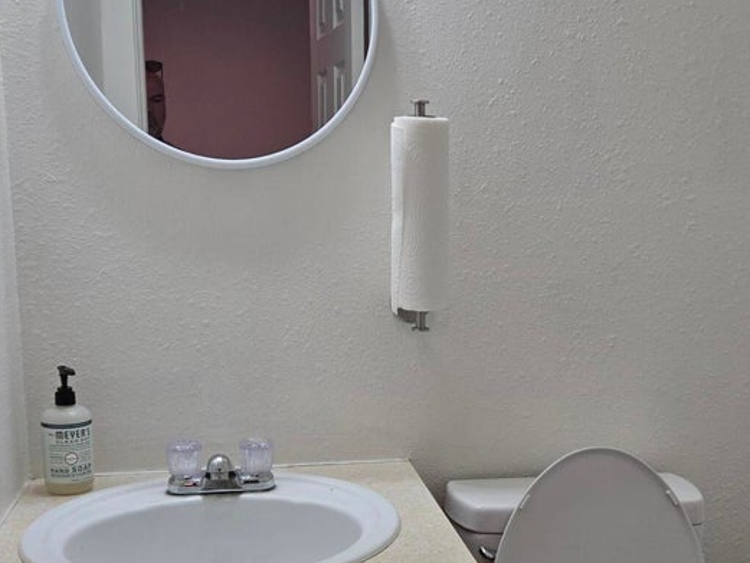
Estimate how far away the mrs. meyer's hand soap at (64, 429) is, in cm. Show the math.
Edge pixels: (63, 365), (69, 495)
True span ≈ 19.0 cm
Span in pixels = √((69 − 63)² + (495 − 365)²) = 130 px
Focal length ≈ 980 px
Depth = focal length × true span / span in pixels = 980 × 19.0 / 130 = 143.2 cm
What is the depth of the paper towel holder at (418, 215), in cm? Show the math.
Edge pixels: (420, 99), (418, 332)
True span ≈ 35.8 cm
Span in pixels = √((420 − 418)² + (332 − 99)²) = 233 px
Depth = focal length × true span / span in pixels = 980 × 35.8 / 233 = 150.6 cm
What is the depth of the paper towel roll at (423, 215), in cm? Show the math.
Edge pixels: (419, 115), (419, 314)
True span ≈ 30.1 cm
Span in pixels = 314 − 115 = 199 px
Depth = focal length × true span / span in pixels = 980 × 30.1 / 199 = 148.2 cm
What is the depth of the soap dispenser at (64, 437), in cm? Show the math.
Edge pixels: (63, 365), (70, 495)
True span ≈ 19.0 cm
Span in pixels = √((70 − 63)² + (495 − 365)²) = 130 px
Depth = focal length × true span / span in pixels = 980 × 19.0 / 130 = 143.2 cm
